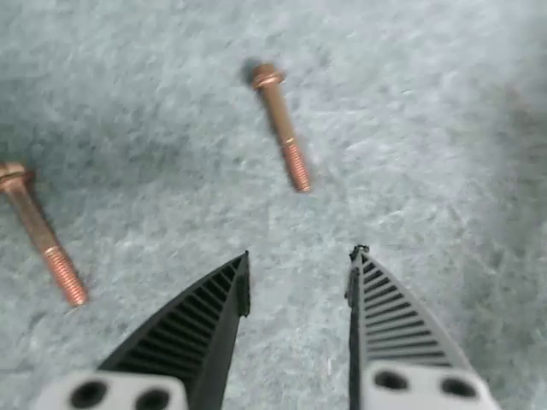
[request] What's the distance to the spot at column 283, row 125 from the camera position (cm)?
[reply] Roughly 21.5 cm.
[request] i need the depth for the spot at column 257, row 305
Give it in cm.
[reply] Roughly 20.2 cm.
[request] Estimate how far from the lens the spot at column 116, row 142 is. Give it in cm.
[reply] Roughly 20.1 cm.
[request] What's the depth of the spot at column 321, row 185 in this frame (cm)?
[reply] Roughly 22.1 cm.
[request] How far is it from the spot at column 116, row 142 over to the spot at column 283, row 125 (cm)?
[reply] Roughly 8.9 cm.
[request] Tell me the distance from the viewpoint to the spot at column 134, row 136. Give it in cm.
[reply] Roughly 20.4 cm.
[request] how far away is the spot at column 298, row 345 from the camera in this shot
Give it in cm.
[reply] Roughly 20.3 cm.
